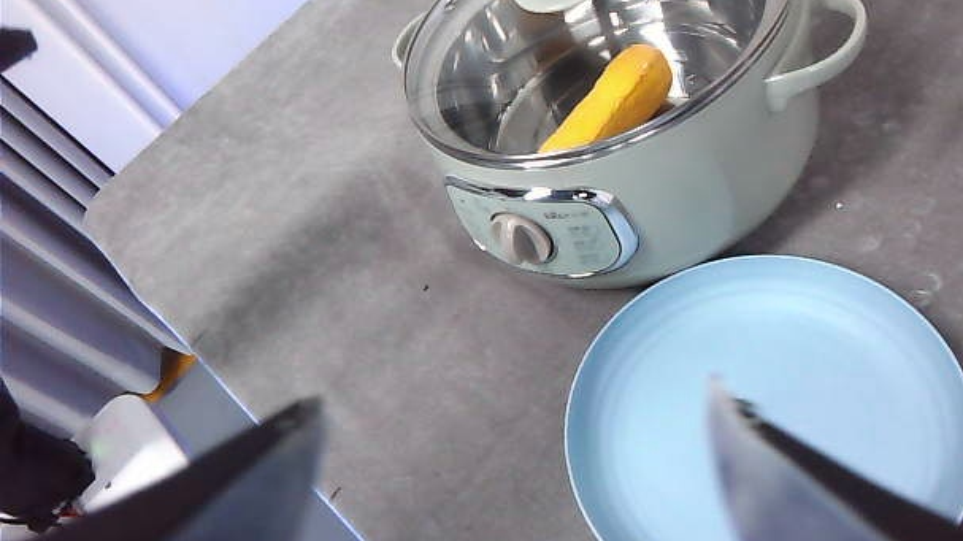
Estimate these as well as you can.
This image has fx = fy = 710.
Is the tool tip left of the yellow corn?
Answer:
yes
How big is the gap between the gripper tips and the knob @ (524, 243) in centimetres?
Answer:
About 28.1 centimetres.
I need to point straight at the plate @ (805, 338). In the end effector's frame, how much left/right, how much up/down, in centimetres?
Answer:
Shift 16.1 centimetres to the right and 10.8 centimetres down.
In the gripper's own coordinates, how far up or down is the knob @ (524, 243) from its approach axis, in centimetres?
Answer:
The up/down offset of the knob @ (524, 243) from the tool axis, in the end effector's frame, is 6.0 centimetres down.
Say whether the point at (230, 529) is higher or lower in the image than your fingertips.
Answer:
In the image, the point at (230, 529) appears lower than the fingertips.
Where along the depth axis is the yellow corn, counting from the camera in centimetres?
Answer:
Close to 45.6 centimetres.
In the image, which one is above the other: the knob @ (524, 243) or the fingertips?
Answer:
The knob @ (524, 243) appears above the fingertips in the image.
